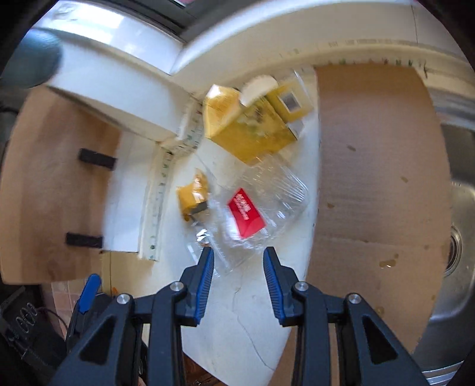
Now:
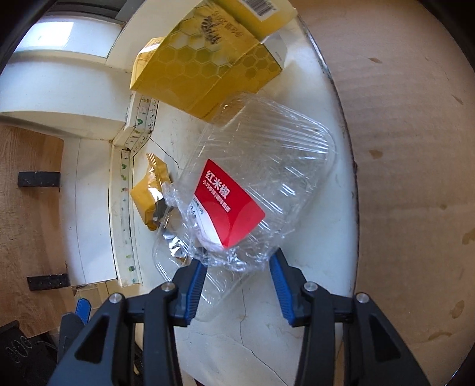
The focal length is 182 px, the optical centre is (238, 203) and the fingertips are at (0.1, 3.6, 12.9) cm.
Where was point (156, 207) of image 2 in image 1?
[196, 206]
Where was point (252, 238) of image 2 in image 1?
[256, 236]
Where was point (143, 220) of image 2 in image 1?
[181, 212]
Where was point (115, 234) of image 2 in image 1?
[147, 217]
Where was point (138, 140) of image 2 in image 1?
[182, 149]
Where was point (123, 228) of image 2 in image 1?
[154, 213]
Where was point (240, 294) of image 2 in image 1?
[240, 271]
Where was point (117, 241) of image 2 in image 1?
[147, 223]
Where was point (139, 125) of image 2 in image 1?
[188, 140]
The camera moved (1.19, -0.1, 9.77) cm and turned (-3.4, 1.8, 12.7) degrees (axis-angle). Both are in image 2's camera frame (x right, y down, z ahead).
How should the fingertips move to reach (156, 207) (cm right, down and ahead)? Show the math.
In image 1: (196, 206)
Lens distortion: too large to triangulate
Depth ≈ 17.7 cm
Right of the camera ≈ -8.5 cm
Down from the camera ≈ 0.4 cm
Offset = (right, down, depth) − fingertips = (-8.5, 0.4, 17.7) − (0.1, 3.6, 12.9) = (-8.6, -3.2, 4.8) cm
Between the fingers? no
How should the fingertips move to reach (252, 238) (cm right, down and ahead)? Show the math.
In image 1: (256, 236)
Lens distortion: small
Without the rotation = (256, 236) rotated by (3.4, -1.8, -12.7) degrees = (256, 221)
Disparity in y = 221 − 238 = -17 px
Pixels from centre = 221 − 203 = 18 px
Depth = (focal length × move down − pixels from centre × move ahead) ÷ disparity = (182 × (-0.1) − 18 × 9.77) ÷ (-17) = (-18.2 − 175.86) ÷ (-17) = -194.06 ÷ (-17) = 11.4 cm
Right of the camera = (x − centre x) × depth ÷ focal length = (252 − 238) × 11.4 ÷ 182 = 0.9 cm
Down from the camera = (y − centre y) × depth ÷ focal length = (238 − 203) × 11.4 ÷ 182 = 2.2 cm
Offset = (right, down, depth) − fingertips = (0.9, 2.2, 11.4) − (0.1, 3.6, 12.9) = (0.8, -1.4, -1.5) cm
Between the fingers? maybe
